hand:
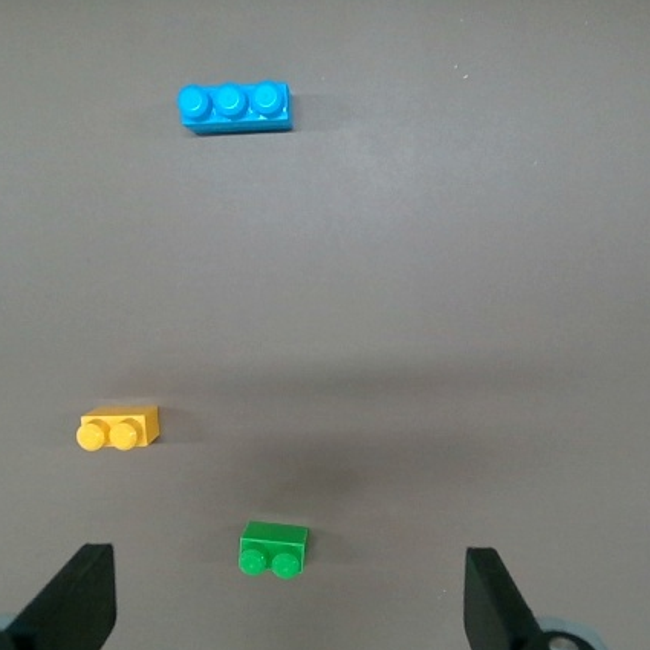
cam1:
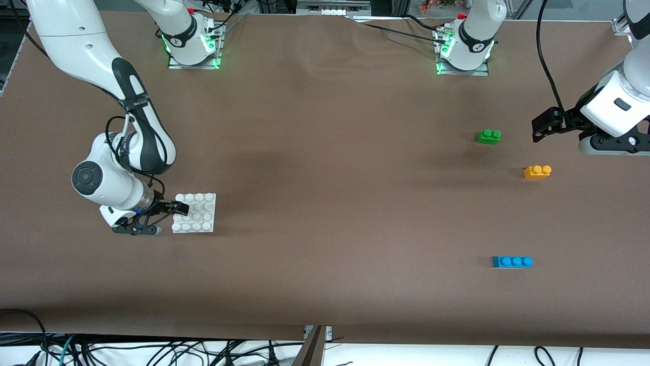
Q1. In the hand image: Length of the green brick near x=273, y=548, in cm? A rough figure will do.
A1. It comes to about 7 centimeters.

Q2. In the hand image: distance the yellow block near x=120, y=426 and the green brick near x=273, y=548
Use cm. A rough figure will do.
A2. 19 centimeters

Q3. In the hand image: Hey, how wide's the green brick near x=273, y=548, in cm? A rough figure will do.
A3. The green brick near x=273, y=548: about 5 centimeters.

